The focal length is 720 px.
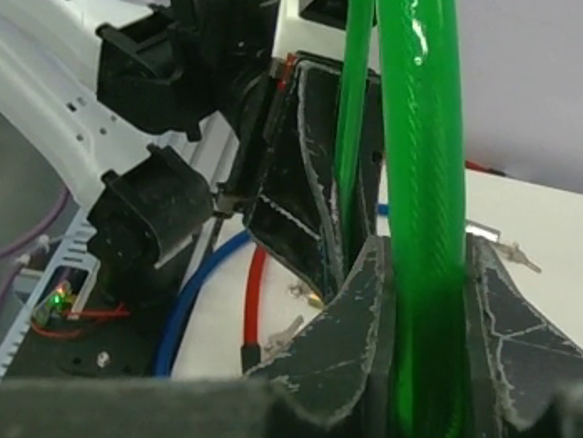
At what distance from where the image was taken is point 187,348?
670 mm

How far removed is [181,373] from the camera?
2.139 ft

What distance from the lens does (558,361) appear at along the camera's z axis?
0.081m

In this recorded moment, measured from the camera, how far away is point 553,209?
33.92 inches

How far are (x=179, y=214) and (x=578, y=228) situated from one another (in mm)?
499

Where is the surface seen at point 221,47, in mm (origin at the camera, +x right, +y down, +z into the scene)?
(-40, -102, 440)

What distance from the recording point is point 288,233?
38.6 cm

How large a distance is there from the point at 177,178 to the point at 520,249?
0.408m

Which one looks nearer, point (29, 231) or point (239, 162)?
point (239, 162)

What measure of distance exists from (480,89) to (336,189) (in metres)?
0.554

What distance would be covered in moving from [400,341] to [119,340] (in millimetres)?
594

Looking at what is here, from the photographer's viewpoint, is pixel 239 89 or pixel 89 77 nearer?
pixel 239 89

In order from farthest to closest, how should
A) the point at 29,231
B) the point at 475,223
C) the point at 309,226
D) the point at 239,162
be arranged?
the point at 475,223 → the point at 29,231 → the point at 239,162 → the point at 309,226

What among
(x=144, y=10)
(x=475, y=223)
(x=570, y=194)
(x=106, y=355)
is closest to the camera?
(x=144, y=10)

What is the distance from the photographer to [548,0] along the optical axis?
2.486 ft

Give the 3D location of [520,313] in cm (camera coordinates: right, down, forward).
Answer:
(3.2, 1.3, 9.7)

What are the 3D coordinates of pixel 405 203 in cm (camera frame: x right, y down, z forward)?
(1.7, -0.2, 10.7)

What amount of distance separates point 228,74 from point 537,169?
0.598m

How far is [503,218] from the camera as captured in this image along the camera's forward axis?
2.753 ft

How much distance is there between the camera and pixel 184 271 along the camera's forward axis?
708 millimetres

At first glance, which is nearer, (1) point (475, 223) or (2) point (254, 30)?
(2) point (254, 30)

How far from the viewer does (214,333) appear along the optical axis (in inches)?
26.89

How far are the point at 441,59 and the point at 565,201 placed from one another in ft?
2.757
